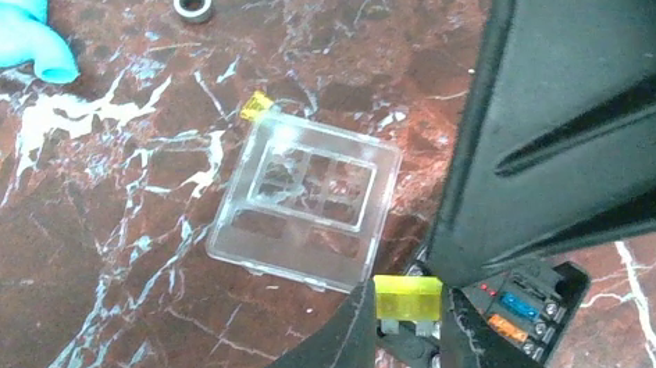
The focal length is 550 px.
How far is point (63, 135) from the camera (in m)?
0.304
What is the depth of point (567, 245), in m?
0.122
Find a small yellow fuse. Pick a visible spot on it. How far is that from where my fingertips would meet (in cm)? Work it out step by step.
Where the fingertips would meet: at (387, 292), depth ≈ 15.0 cm
Small yellow fuse: at (406, 297), depth ≈ 14.7 cm
Ahead = object depth - fingertip depth = 14.7 - 15.0 = -0.3 cm
Right of the fingertips ≈ 0.5 cm
Down from the fingertips ≈ 0.1 cm
Straight-line distance = √(ahead² + right² + down²) = √((-0.3)² + 0.5² + 0.1²) = 0.6 cm
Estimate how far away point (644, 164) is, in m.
0.113
